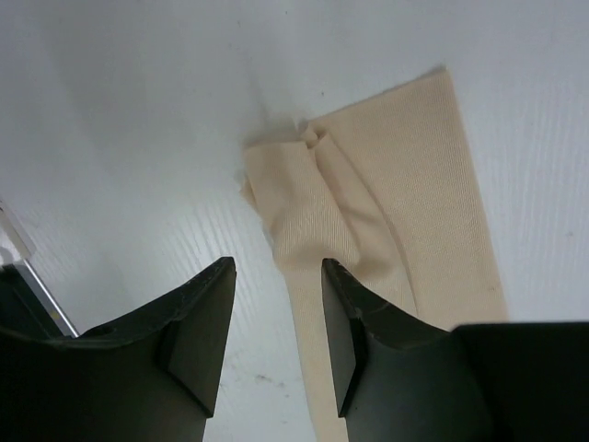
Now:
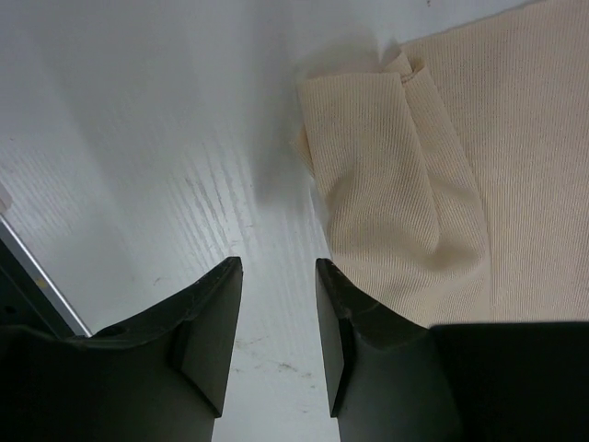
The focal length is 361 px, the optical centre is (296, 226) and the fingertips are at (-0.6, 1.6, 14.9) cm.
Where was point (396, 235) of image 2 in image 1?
[325, 254]
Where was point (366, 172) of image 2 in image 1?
[296, 209]
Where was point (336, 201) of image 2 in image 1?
[277, 231]
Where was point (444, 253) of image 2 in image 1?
[365, 265]
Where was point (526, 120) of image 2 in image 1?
[406, 164]
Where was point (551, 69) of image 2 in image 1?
[415, 130]
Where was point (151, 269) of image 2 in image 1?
[144, 297]
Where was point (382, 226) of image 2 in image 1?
[314, 247]
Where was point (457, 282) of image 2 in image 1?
[379, 287]
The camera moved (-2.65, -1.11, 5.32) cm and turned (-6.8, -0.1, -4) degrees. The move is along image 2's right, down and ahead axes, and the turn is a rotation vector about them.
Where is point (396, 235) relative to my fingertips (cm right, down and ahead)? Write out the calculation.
Same point in image 1: (325, 254)
Lens distortion: small
Corrected for the turn = (325, 254) rotated by (6.8, 0.1, 4) degrees = (325, 213)
Shift in x = 325 - 396 = -71 px
Pixels from centre = 325 - 296 = 29 px
Depth = (focal length * move right - pixels from centre * move ahead) / shift = (361 * (-2.65) - 29 * 5.32) / (-71) = (-956.65 - 154.28) / (-71) = -1110.93 / (-71) = 15.6 cm
Right of the camera = (x - centre x) * depth / focal length = (396 - 296) * 15.6 / 361 = 4.3 cm
Down from the camera = (y - centre y) * depth / focal length = (235 - 226) * 15.6 / 361 = 0.4 cm
From the fingertips = (right, down, depth) - fingertips = (4.3, 0.4, 15.6) - (-0.6, 1.6, 14.9) = (4.9, -1.2, 0.7) cm
Between the fingers? maybe
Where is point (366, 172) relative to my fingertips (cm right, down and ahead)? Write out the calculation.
Same point in image 1: (296, 209)
Lens distortion: small
Corrected for the turn = (296, 209) rotated by (6.8, 0.1, 4) degrees = (299, 166)
Shift in x = 299 - 366 = -67 px
Pixels from centre = 299 - 296 = 3 px
Depth = (focal length * move right - pixels from centre * move ahead) / shift = (361 * (-2.65) - 3 * 5.32) / (-67) = (-956.65 - 15.96) / (-67) = -972.61 / (-67) = 14.5 cm
Right of the camera = (x - centre x) * depth / focal length = (366 - 296) * 14.5 / 361 = 2.8 cm
Down from the camera = (y - centre y) * depth / focal length = (172 - 226) * 14.5 / 361 = -2.2 cm
From the fingertips = (right, down, depth) - fingertips = (2.8, -2.2, 14.5) - (-0.6, 1.6, 14.9) = (3.4, -3.8, -0.4) cm
Between the fingers? no
